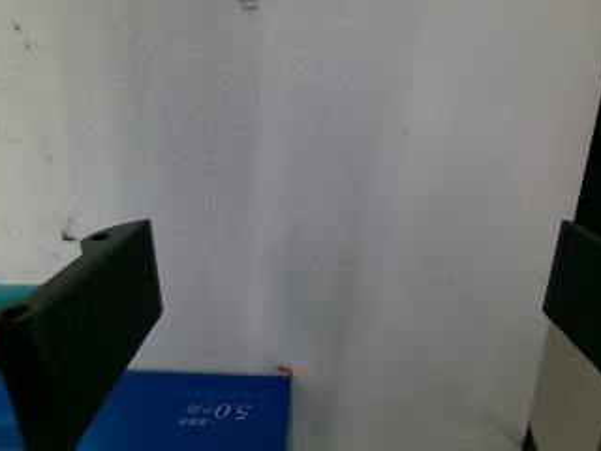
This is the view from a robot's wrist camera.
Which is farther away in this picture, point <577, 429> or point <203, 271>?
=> Point <577, 429>
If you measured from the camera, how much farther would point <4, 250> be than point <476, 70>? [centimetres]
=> 3.4 cm
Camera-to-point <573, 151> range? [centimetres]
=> 19.1 cm
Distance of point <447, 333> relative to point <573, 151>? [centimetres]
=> 11.3 cm
